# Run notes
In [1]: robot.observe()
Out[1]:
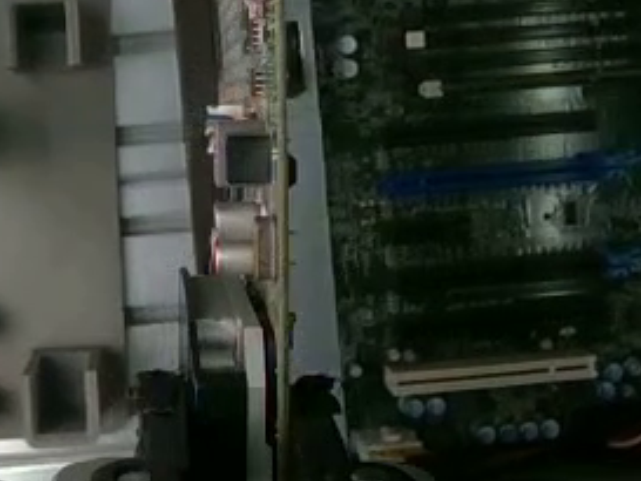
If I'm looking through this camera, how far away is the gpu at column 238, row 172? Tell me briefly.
15.2 cm, roughly.

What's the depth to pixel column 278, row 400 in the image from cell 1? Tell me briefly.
Depth: 14.4 cm.

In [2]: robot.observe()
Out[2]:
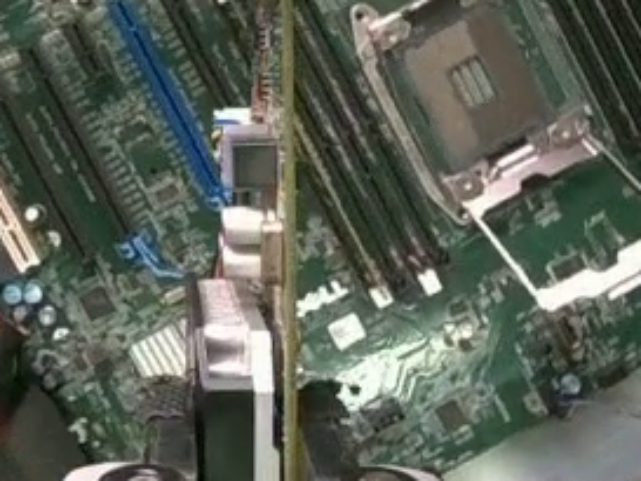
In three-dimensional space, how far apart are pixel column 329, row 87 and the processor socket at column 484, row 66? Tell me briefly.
They're about 6.6 cm apart.

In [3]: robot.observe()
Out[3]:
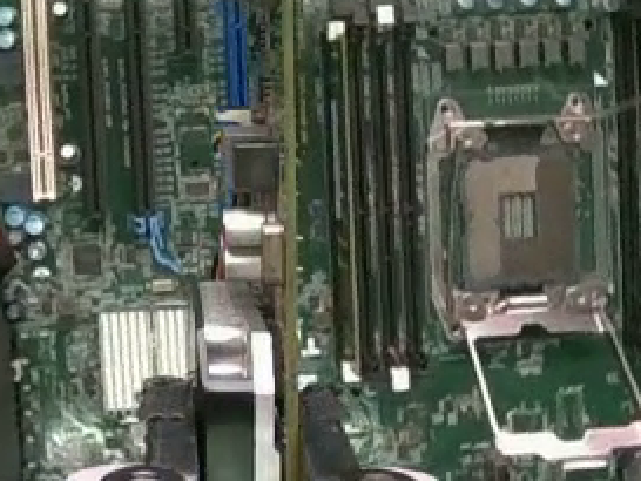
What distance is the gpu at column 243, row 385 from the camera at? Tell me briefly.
Somewhere near 13.9 cm.

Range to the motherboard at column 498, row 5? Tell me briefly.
About 38.8 cm from the camera.

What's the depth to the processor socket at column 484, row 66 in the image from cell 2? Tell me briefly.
Roughly 39.7 cm from the viewpoint.

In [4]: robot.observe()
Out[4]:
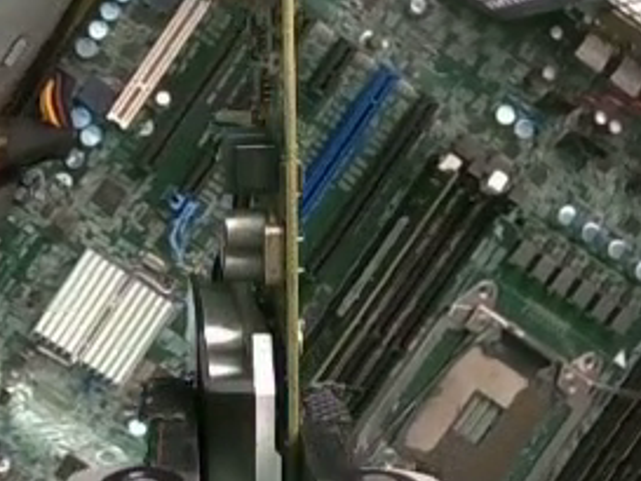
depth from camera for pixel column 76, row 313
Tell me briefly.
Looks like 37.9 cm.

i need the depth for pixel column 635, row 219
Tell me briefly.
The depth is 41.6 cm.

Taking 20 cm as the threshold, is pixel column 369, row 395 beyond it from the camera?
Yes.

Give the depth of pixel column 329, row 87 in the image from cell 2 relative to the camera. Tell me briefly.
It's 38.8 cm away.

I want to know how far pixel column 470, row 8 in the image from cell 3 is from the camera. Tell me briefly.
Maybe 39.1 cm.

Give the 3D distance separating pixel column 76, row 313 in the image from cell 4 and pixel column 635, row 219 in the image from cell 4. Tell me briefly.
roughly 24.0 cm

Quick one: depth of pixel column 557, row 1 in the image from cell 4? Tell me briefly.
Close to 33.0 cm.

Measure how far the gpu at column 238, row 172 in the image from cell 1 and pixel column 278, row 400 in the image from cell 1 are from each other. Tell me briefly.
About 3.7 cm apart.

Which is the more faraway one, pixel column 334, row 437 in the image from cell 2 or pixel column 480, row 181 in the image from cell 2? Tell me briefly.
Pixel column 480, row 181 in the image from cell 2 is deeper.

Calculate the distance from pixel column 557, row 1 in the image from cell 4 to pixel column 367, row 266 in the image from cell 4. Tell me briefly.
About 13.0 cm, straight-line.

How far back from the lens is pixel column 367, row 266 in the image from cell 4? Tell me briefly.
Estimated at 39.2 cm.

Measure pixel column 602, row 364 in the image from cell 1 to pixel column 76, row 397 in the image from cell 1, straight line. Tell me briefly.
That's roughly 22.5 cm.

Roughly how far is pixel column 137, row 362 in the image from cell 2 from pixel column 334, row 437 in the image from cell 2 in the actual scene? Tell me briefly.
Looks like 26.6 cm.

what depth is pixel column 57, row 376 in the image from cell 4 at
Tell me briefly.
About 38.6 cm from the camera.

